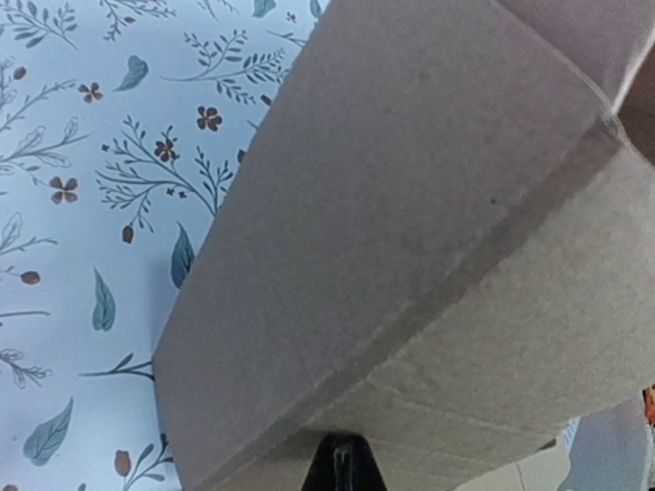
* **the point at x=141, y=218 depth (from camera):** 19.6 cm
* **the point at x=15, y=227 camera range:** 15.5 cm
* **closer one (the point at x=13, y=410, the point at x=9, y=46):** the point at x=13, y=410
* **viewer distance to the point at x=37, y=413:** 14.2 cm
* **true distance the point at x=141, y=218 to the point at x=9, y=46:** 11.3 cm
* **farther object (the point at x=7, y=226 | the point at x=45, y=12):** the point at x=45, y=12
